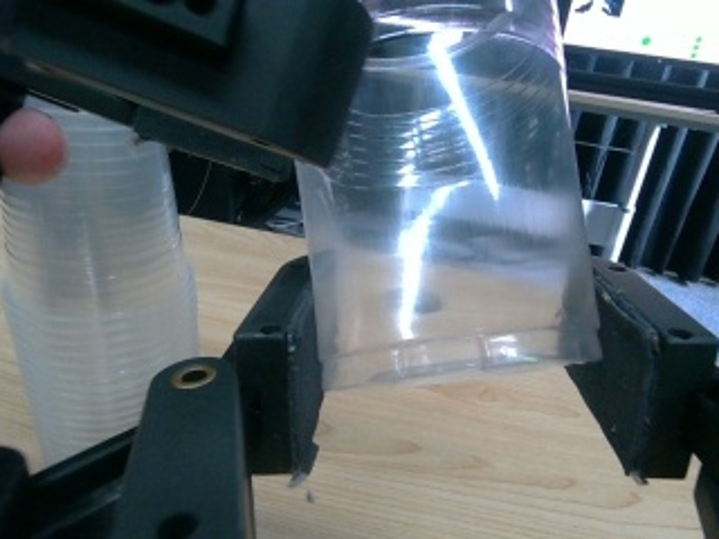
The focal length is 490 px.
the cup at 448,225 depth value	7.8 centimeters.
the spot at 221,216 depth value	169.8 centimeters.
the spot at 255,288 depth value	41.0 centimeters.
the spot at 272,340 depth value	7.0 centimeters.
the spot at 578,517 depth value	23.0 centimeters.
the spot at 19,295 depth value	19.1 centimeters.
